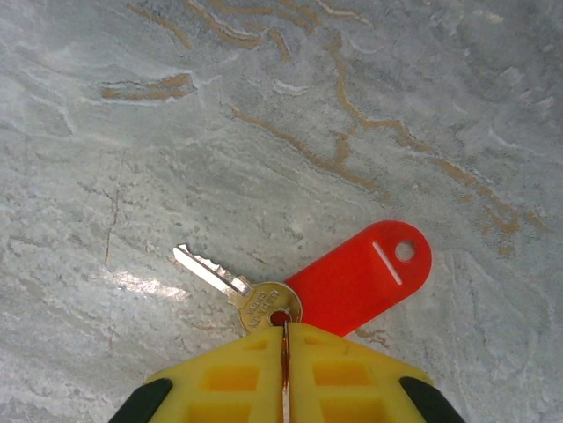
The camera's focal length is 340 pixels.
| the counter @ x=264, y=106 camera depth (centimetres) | 8.9 |
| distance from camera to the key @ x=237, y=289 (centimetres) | 9.7 |
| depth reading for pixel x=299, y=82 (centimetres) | 8.8 |
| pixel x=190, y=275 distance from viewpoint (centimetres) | 9.6 |
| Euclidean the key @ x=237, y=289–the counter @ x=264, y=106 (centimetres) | 5.0 |
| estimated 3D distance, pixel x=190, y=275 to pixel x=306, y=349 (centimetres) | 3.9 |
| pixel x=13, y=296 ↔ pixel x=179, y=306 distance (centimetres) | 4.7 |
